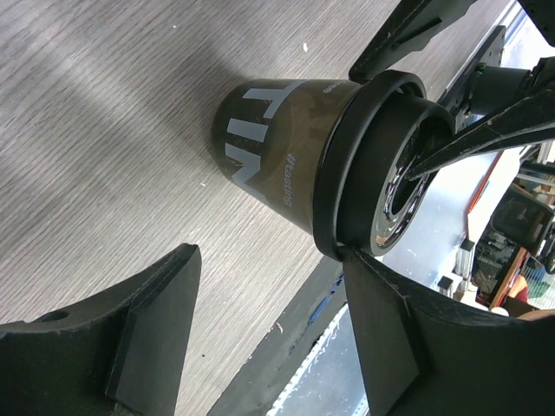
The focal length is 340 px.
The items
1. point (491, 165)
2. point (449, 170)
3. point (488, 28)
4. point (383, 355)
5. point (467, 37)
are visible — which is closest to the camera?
point (383, 355)

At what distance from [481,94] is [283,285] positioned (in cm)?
36.0

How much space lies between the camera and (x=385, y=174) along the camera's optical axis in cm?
12.3

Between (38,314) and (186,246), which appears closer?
(186,246)

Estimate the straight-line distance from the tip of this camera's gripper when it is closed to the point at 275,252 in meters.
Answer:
0.139

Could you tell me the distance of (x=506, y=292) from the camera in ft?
8.363

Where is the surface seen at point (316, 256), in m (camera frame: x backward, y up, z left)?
(-0.340, -0.047, -0.038)

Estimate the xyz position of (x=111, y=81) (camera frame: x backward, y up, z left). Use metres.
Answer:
(-0.150, 0.057, 0.074)

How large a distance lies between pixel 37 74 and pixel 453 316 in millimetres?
162

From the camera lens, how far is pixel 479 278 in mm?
3523

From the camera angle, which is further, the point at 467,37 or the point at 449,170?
the point at 449,170

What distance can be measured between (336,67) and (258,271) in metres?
0.171

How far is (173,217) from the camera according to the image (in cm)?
20.0

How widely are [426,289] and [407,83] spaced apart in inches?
3.47

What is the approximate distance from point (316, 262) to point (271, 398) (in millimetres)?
166

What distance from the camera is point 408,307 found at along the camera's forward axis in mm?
80

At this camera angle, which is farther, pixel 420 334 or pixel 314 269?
pixel 314 269

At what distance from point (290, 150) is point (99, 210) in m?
0.099

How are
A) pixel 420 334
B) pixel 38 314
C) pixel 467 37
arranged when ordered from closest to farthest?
pixel 420 334
pixel 38 314
pixel 467 37

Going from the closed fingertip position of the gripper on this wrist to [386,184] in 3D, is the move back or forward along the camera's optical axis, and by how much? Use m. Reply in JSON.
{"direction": "back", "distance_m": 0.022}

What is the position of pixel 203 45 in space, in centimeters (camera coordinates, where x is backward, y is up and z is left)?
(-17.5, 8.5, 3.9)

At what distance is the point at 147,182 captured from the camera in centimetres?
18.0

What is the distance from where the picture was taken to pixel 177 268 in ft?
0.373

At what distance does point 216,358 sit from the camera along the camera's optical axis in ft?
0.921

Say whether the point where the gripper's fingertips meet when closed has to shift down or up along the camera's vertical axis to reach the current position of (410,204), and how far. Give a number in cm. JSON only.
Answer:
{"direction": "up", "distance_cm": 2.1}

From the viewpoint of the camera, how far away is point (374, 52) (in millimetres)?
142

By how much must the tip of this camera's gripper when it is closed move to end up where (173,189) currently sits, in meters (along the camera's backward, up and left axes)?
(-0.044, 0.030, 0.056)
